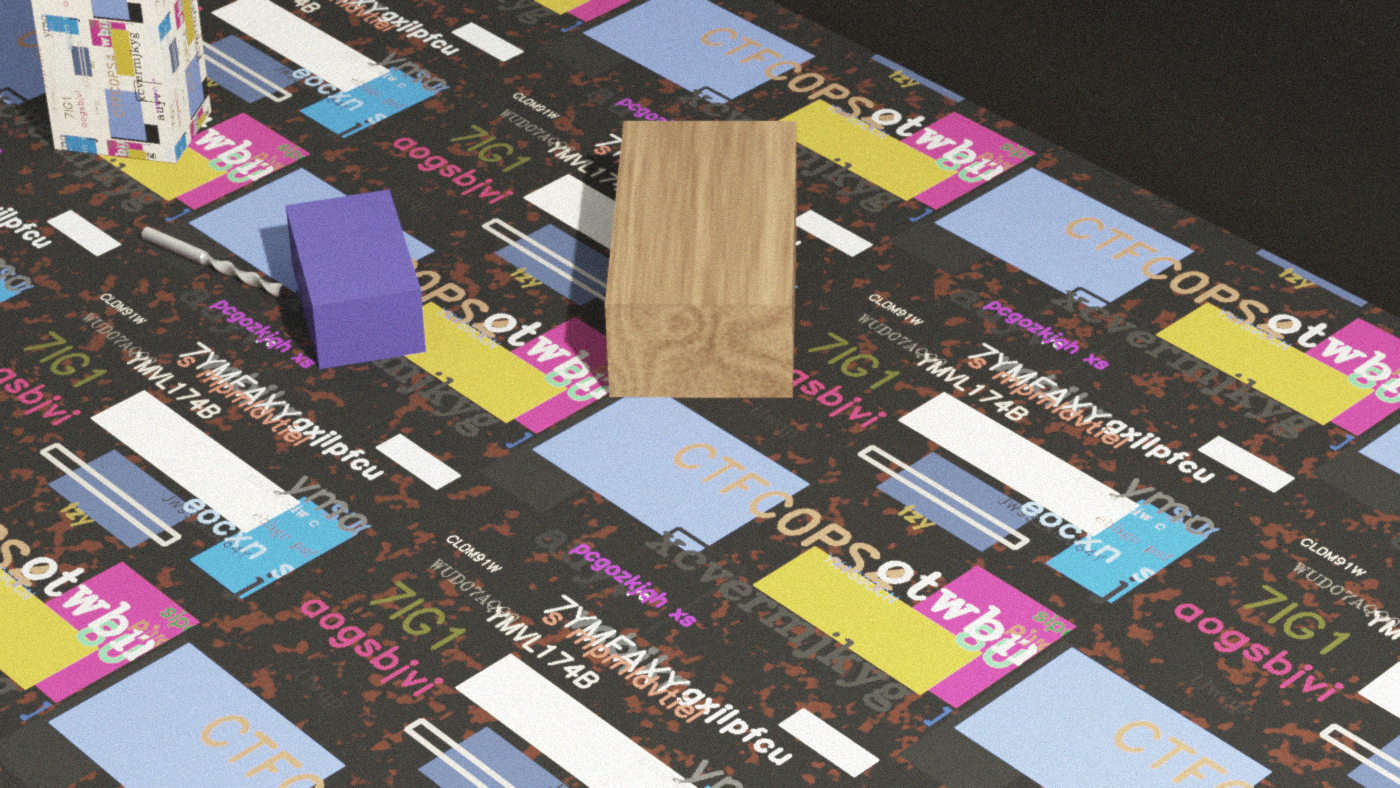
Question: Give me the range from the camera to the block located at (355, 279). In metres, please.
Answer: 1.124 metres

Question: Given the surface at (1002, 0) and the surface at (718, 367), return the one farther from the camera.
Answer: the surface at (1002, 0)

Question: Tell me the distance from the viewpoint to the surface at (43, 25). In metres, please.
Answer: 1.209 metres

Question: how far away is the surface at (719, 386) from the camera in this shot
In metres, please.
Answer: 1.107 metres

